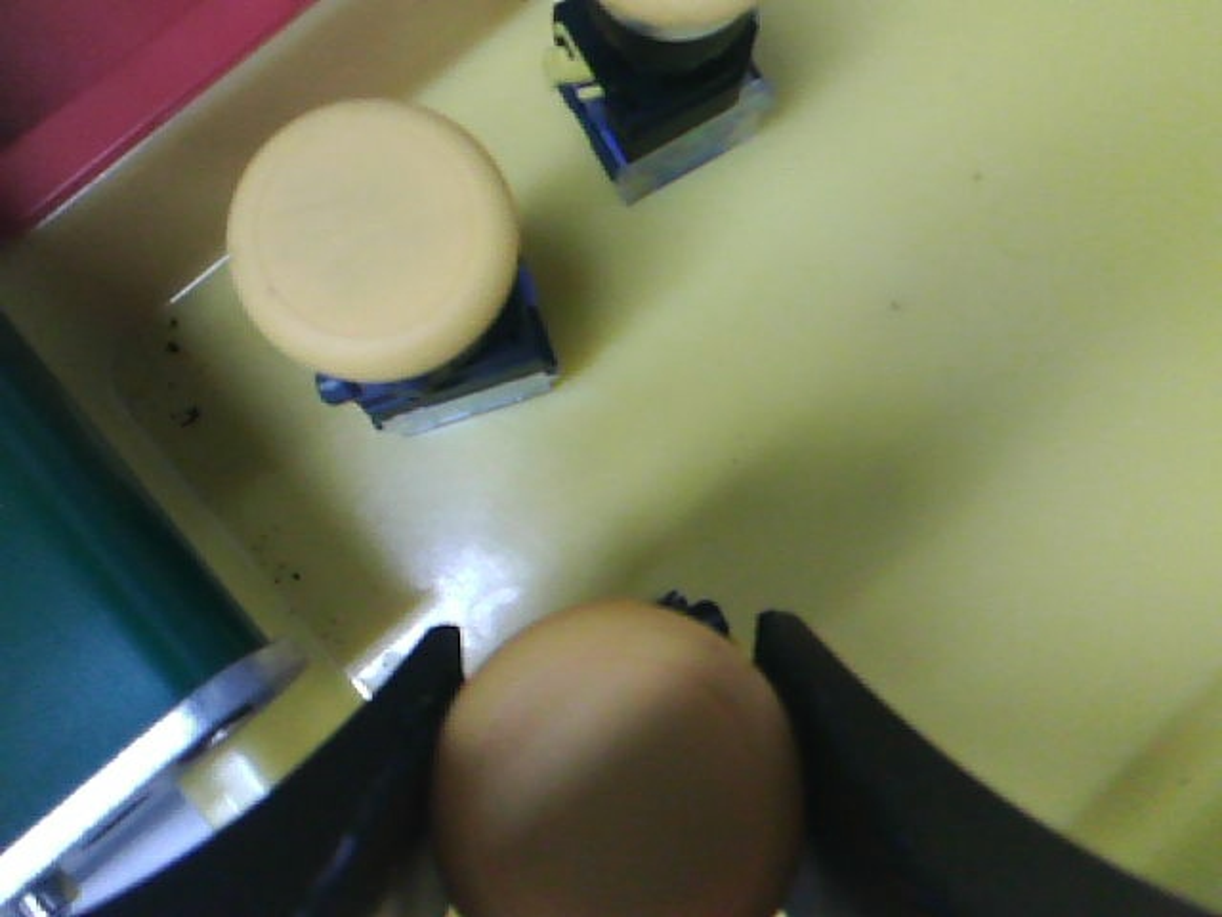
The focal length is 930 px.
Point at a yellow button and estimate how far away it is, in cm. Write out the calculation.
Location: (371, 214)
Opposite edges: (228, 240), (518, 240)
Size in pixels = 518 - 228 = 290 px
Physical size ≈ 3.8 cm
Distance = focal length · physical size / size in pixels = 930 · 3.8 / 290 = 12.2 cm
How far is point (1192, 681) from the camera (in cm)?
18.8
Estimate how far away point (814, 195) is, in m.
0.204
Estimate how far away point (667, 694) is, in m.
0.088
